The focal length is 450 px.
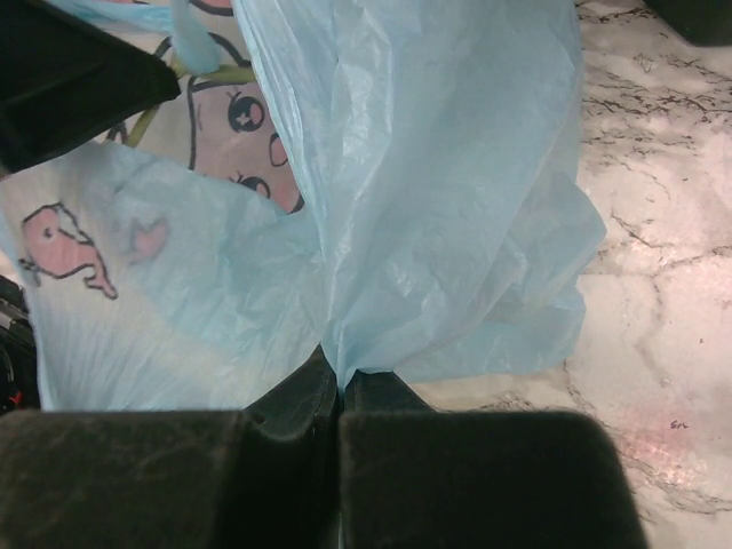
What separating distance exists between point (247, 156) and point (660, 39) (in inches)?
9.09

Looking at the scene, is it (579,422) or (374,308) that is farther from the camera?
(374,308)

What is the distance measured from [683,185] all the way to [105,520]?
0.883 ft

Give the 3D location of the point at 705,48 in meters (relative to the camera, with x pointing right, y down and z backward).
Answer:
(0.167, -0.113, -0.220)

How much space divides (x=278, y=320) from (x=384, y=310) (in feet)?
0.543

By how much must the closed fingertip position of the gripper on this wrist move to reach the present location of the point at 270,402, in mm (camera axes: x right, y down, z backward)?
(-13, 4, 64)

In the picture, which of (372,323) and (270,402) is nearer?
(270,402)

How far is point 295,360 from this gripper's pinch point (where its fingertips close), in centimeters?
12.9

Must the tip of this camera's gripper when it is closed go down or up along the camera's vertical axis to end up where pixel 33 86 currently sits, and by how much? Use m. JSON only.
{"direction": "up", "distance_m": 0.094}

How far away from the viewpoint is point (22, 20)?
167mm

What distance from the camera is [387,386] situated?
0.305 ft

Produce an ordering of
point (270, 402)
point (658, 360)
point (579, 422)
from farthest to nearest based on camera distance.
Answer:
point (658, 360), point (270, 402), point (579, 422)

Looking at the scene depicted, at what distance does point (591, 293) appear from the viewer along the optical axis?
0.777ft

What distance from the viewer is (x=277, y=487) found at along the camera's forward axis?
0.049 metres

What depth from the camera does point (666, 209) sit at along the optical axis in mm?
226

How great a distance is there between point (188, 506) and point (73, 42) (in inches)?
8.53

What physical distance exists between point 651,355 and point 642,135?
11.3 cm

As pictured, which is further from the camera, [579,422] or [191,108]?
[191,108]

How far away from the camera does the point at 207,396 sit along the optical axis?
285 mm

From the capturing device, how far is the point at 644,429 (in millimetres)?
229

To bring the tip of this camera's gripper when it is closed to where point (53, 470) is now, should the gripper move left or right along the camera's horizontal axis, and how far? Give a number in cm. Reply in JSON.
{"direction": "left", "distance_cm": 1.6}

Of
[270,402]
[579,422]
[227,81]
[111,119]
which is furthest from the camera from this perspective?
[227,81]

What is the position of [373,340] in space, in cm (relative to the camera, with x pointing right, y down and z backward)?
(0.1, 1.6, -11.5)

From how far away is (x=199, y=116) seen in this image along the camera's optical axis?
0.862 feet

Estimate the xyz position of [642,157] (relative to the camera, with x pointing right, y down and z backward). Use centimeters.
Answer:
(14.1, -6.2, -22.9)

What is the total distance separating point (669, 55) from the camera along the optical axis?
0.739ft

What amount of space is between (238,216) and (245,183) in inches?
0.81
